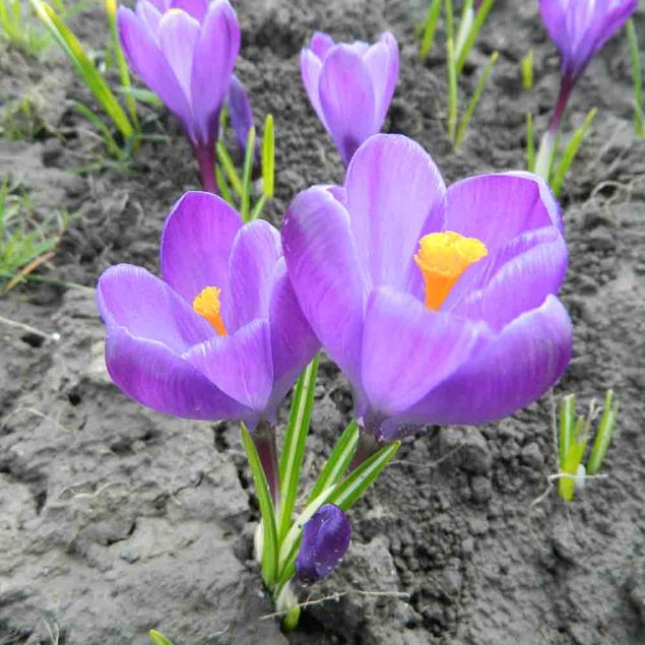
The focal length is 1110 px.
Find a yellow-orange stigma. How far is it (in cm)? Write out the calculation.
Pixel: (445, 262)
Endpoints: (426, 306), (462, 236)
Apparent span = √((462 - 426)² + (306 - 236)²) = 79 px
Physical span ≈ 1.5 cm
Depth = focal length · physical span / apparent span = 1110 · 1.5 / 79 = 21.1 cm
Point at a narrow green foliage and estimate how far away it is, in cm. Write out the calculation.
Pixel: (295, 444)
Endpoints: (280, 539), (317, 357)
Apparent span = √((317 - 280)² + (539 - 357)²) = 186 px
Physical span ≈ 4.5 cm
Depth = focal length · physical span / apparent span = 1110 · 4.5 / 186 = 26.9 cm
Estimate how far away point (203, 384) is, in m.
0.208
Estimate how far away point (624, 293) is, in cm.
36.0
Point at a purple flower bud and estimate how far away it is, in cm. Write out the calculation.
Pixel: (323, 543)
Endpoints: (307, 583), (337, 507)
Apparent span = √((337 - 307)² + (583 - 507)²) = 82 px
Physical span ≈ 1.8 cm
Depth = focal length · physical span / apparent span = 1110 · 1.8 / 82 = 24.4 cm
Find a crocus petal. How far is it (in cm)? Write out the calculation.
Pixel: (327, 273)
Endpoints: (307, 190), (353, 381)
Apparent span = √((353 - 307)² + (381 - 190)²) = 196 px
Physical span ≈ 3.5 cm
Depth = focal length · physical span / apparent span = 1110 · 3.5 / 196 = 19.8 cm
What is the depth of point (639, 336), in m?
0.346
